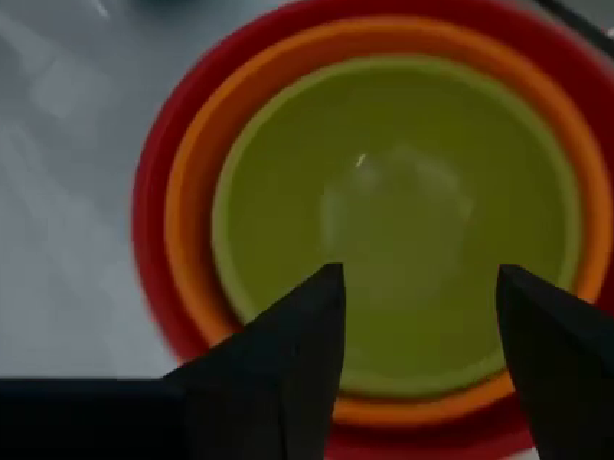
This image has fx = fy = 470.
> If the jaws kept going straight ahead, would they pass within 5 cm of the orange bowl @ (193, 215)?
(a) No
(b) Yes
(a)
> Would the hand remain short of the green bowl @ (399, 201) following a 35 cm forward move along its axis?
(a) No
(b) Yes
(a)
> if the hand moves 5 cm straight ahead, does it still fall short of the orange bowl @ (193, 215)
(a) No
(b) Yes
(b)
